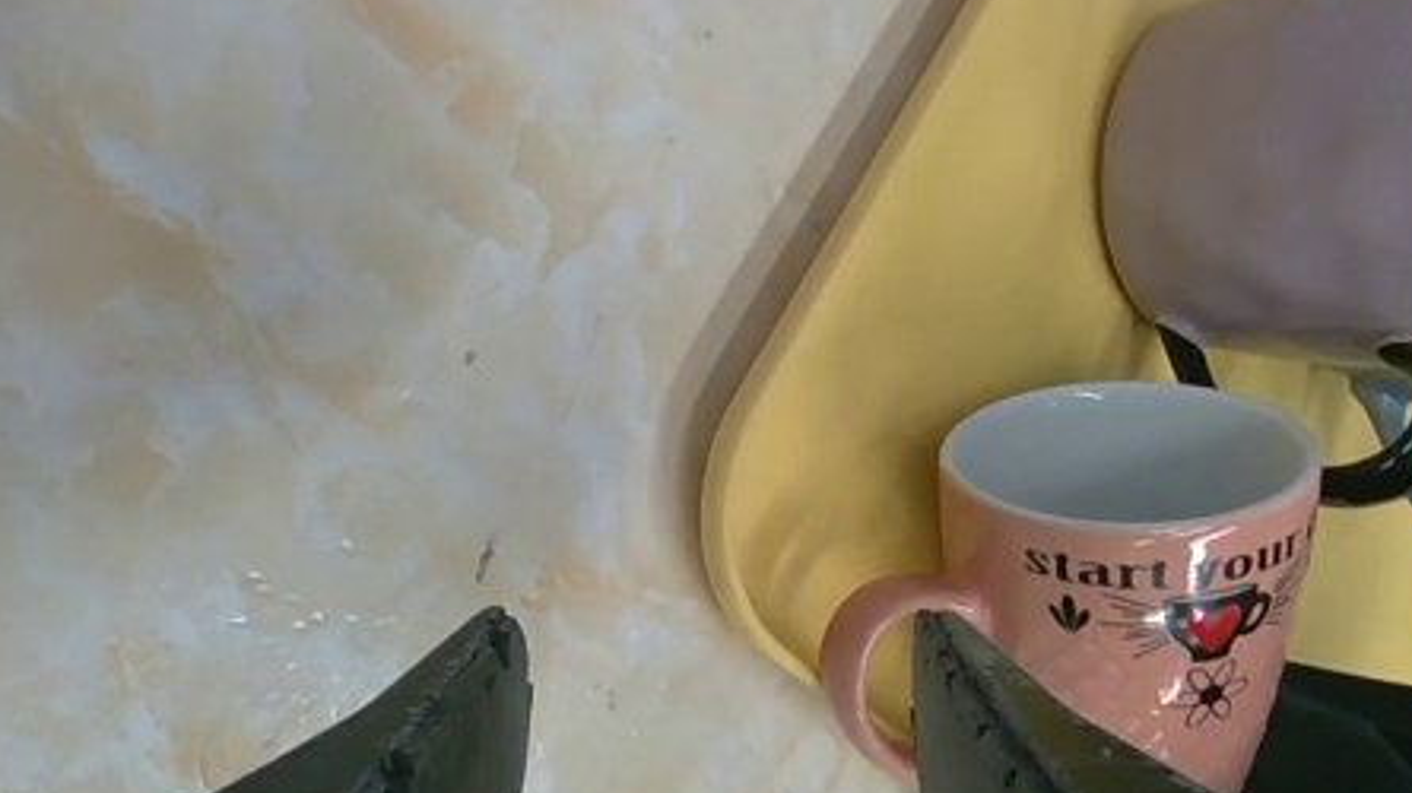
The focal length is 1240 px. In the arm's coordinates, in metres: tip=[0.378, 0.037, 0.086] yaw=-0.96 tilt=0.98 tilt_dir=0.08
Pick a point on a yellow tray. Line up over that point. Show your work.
Yellow tray: pixel (963, 290)
Spot straight below the gripper: (473, 575)
Offset right in the image: about 0.110 m
Offset up in the image: about 0.051 m
Image right, in the arm's axes = (cos(yaw), sin(yaw)) = (cos(-0.96), sin(-0.96)) = (0.574, -0.819)
Image up, in the arm's axes = (-sin(yaw), cos(yaw)) = (0.819, 0.574)
Move = offset right * image right + offset up * image up = 0.110 * (0.574, -0.819) + 0.051 * (0.819, 0.574) = (0.105, -0.061) m
Target = tip + move = (0.378, 0.037) + (0.105, -0.061) = (0.483, -0.024) m
Length of the move = sqrt(0.105^2 + (-0.061)^2) = 0.121 m
Lined up to begin with (within 0.02 m)? 0.121 >= 0.02, so no
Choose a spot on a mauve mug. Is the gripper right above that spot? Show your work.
Mauve mug: pixel (1378, 163)
Spot straight below the gripper: (473, 575)
Offset right in the image: about 0.138 m
Offset up in the image: about 0.070 m
Image right, in the arm's axes = (cos(yaw), sin(yaw)) = (cos(-0.96), sin(-0.96)) = (0.574, -0.819)
Image up, in the arm's axes = (-sin(yaw), cos(yaw)) = (0.819, 0.574)
Move = offset right * image right + offset up * image up = 0.138 * (0.574, -0.819) + 0.070 * (0.819, 0.574) = (0.137, -0.073) m
Target = tip + move = (0.378, 0.037) + (0.137, -0.073) = (0.515, -0.036) m
Length of the move = sqrt(0.137^2 + (-0.073)^2) = 0.155 m
Lined up (within 0.02 m)? 0.155 >= 0.02, so no
